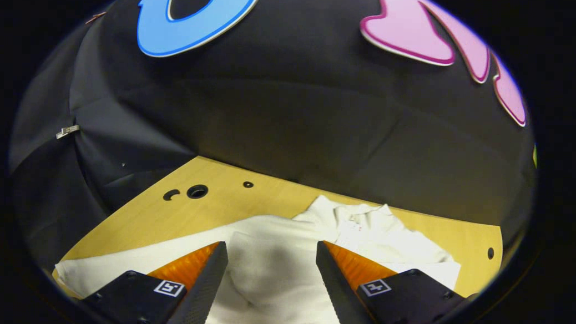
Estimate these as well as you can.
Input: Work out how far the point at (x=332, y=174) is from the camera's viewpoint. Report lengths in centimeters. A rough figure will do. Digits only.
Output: 33
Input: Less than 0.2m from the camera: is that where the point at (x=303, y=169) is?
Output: no
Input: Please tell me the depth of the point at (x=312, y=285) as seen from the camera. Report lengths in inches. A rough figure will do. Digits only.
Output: 7
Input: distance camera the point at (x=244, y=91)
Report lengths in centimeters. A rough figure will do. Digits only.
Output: 25
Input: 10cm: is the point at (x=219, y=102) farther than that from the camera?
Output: yes
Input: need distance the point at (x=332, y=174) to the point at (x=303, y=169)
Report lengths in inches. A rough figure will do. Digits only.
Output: 2
